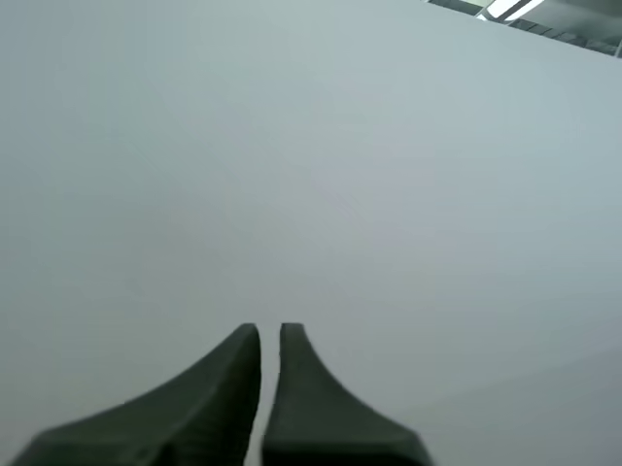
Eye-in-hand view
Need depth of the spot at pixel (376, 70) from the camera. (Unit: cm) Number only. 30.8
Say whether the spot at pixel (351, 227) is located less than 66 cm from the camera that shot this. yes
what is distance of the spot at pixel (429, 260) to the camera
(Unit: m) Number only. 0.342
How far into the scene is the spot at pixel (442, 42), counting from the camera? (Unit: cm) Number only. 30.2
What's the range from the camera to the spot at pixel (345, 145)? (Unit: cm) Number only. 32.1
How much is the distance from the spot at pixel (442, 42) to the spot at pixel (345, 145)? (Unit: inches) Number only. 4.4
